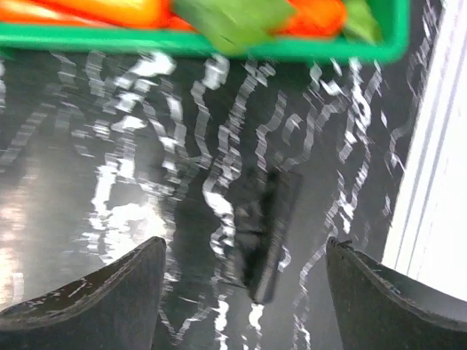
The orange vegetable @ (132,6) vs. the green tray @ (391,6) — which is nearer the gripper? Answer in a sentence. -> Of the two candidates, the orange vegetable @ (132,6) and the green tray, the one nearest the TCP is the orange vegetable.
